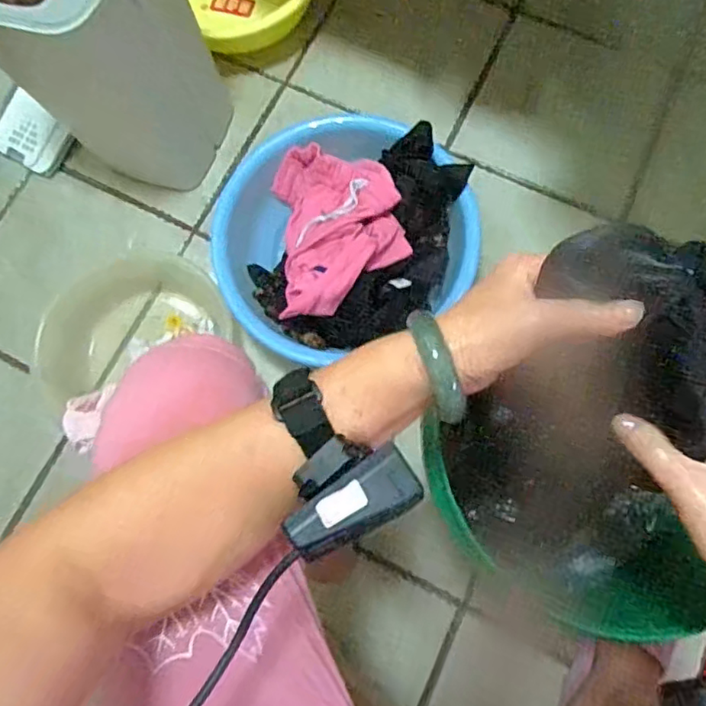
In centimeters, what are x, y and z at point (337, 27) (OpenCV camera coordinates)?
(-2.5, -55.5, 96.1)

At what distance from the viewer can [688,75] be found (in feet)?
2.752

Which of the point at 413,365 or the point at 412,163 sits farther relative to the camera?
the point at 412,163

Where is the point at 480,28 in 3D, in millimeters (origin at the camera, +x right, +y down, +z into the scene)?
(215, -547, 937)

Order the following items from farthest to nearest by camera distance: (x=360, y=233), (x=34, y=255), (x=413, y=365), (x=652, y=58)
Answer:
(x=34, y=255), (x=652, y=58), (x=360, y=233), (x=413, y=365)

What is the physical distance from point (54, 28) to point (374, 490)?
0.556m

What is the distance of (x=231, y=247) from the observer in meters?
0.820

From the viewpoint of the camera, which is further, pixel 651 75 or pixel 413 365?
pixel 651 75

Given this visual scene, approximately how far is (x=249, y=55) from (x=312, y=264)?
411mm

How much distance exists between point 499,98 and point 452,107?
0.255 feet

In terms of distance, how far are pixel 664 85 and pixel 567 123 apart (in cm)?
15.4

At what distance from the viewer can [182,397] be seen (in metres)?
0.397

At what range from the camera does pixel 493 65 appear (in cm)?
93.3

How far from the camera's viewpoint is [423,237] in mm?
821

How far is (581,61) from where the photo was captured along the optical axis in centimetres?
89.4

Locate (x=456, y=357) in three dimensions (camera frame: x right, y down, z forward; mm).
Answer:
(57, 1, 325)

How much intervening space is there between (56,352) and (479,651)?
708 mm

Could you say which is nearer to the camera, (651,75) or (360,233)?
(360,233)

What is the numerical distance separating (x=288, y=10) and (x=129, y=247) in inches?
18.22

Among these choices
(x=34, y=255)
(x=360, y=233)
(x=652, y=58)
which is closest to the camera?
(x=360, y=233)

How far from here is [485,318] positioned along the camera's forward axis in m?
0.321

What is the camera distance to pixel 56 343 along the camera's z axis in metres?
0.875

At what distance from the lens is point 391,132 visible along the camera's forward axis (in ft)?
2.604
